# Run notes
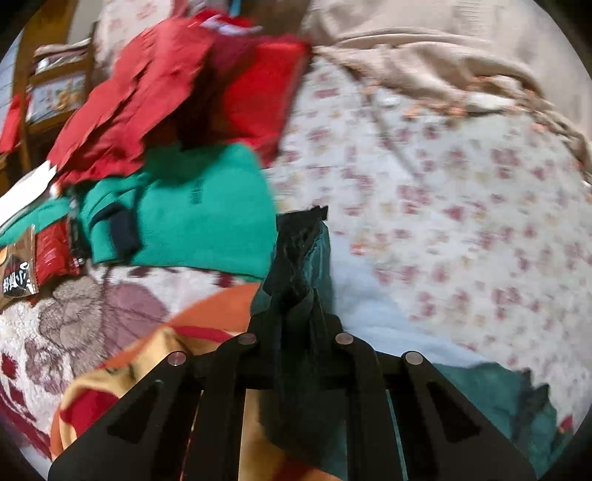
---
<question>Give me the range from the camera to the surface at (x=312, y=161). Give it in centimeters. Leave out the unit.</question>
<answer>39.8</answer>
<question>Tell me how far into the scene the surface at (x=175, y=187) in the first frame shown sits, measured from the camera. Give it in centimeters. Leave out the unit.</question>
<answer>22.7</answer>
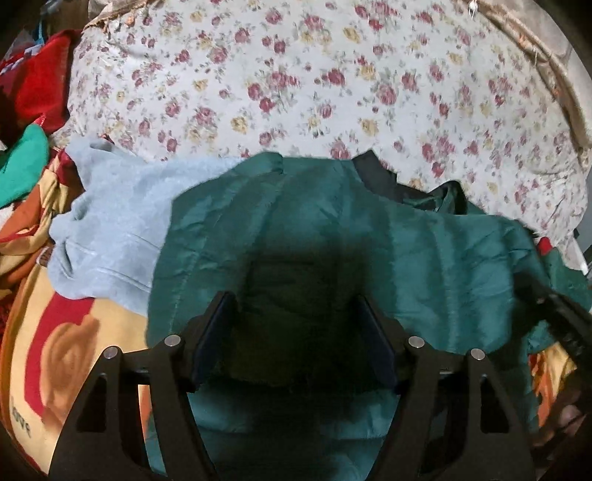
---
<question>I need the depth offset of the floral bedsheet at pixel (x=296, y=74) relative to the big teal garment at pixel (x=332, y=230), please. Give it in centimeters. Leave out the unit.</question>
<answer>11.1</answer>
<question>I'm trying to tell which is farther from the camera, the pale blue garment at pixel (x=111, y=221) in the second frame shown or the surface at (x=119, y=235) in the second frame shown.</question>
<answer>pale blue garment at pixel (x=111, y=221) in the second frame shown</answer>
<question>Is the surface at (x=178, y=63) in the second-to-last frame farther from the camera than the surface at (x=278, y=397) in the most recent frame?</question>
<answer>yes</answer>
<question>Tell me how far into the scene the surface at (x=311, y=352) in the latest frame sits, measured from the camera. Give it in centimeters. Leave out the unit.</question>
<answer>10.2</answer>
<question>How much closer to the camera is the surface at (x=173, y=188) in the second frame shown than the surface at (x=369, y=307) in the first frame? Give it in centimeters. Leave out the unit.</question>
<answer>4.1</answer>
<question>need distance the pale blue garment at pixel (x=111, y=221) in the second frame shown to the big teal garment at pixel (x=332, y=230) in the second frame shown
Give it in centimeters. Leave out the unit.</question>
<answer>26.8</answer>
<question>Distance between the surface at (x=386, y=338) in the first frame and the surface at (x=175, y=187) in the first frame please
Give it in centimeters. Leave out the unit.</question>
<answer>31.9</answer>
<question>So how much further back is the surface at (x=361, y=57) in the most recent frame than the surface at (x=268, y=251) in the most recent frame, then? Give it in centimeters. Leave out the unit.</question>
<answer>10.1</answer>
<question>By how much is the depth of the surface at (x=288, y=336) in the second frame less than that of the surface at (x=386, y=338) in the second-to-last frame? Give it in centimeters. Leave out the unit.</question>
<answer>15.7</answer>
